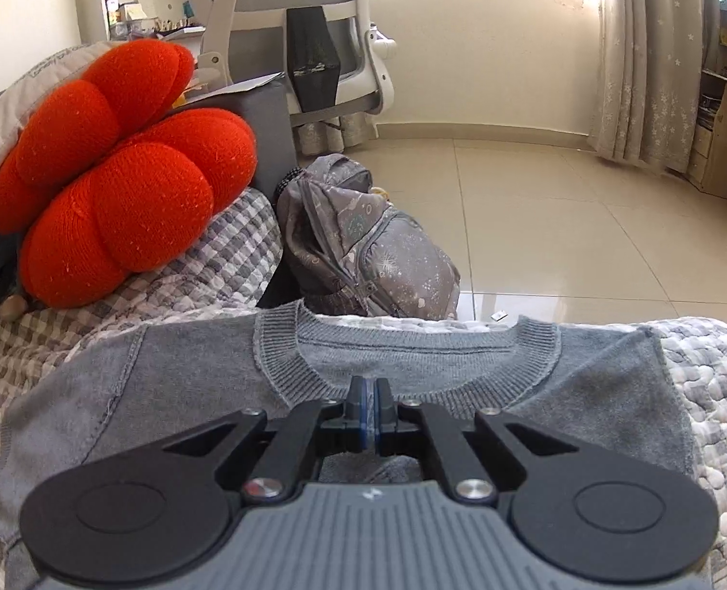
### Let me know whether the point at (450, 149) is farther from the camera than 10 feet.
no

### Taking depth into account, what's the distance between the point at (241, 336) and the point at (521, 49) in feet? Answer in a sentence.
distance from the point at (241, 336) to the point at (521, 49) is roughly 6.7 feet

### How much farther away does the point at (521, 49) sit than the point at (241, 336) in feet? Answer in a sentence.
The extra depth of the point at (521, 49) over the point at (241, 336) is 4.0 feet.

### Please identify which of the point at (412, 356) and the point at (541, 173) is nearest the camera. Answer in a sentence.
Out of the point at (412, 356) and the point at (541, 173), closest to the camera is the point at (412, 356).

